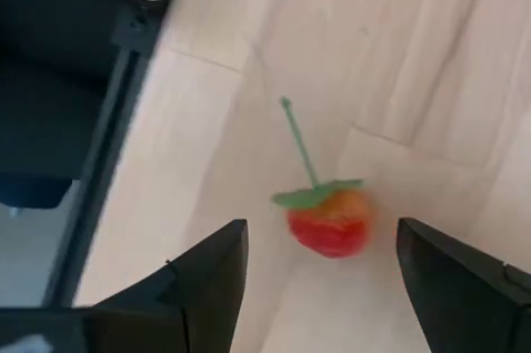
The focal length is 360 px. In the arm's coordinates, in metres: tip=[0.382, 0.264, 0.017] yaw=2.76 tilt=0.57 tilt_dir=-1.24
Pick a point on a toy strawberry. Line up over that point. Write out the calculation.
Toy strawberry: pixel (328, 214)
Spot straight below the gripper: (323, 231)
Error right in the picture ≈ 0.002 m
Error up in the picture ≈ 0.005 m
Picture right, in the arm's axes = (cos(yaw), sin(yaw)) = (cos(2.76), sin(2.76)) = (-0.928, 0.372)
Picture up, in the arm's axes = (-sin(yaw), cos(yaw)) = (-0.372, -0.928)
Move = error right · picture right + error up · picture up = 0.002 · (-0.928, 0.372) + 0.005 · (-0.372, -0.928) = (-0.004, -0.004) m
Goal = tip + move = (0.382, 0.264) + (-0.004, -0.004) = (0.378, 0.260) m
Length of the move = √((-0.004)² + (-0.004)²) = 0.006 m
Lined up before moving (within 0.02 m)? 0.006 < 0.02, so yes
